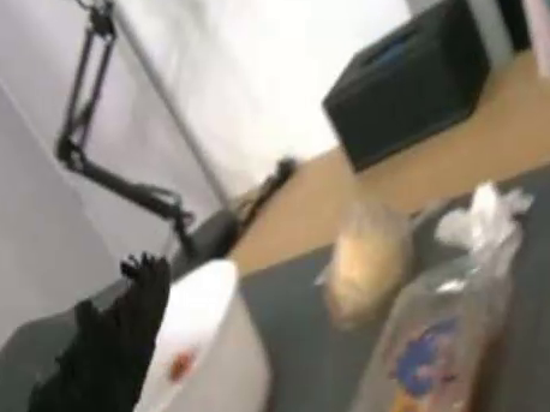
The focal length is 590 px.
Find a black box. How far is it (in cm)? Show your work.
Pixel: (417, 82)
Endpoints: (331, 119), (482, 44)
Span in pixels = sqrt((482 - 331)^2 + (119 - 44)^2) = 169 px
Physical span ≈ 22.7 cm
Distance = focal length * physical span / span in pixels = 590 * 22.7 / 169 = 79.2 cm
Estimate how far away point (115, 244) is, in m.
1.465
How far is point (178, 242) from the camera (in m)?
1.077
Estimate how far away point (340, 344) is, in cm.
58.4
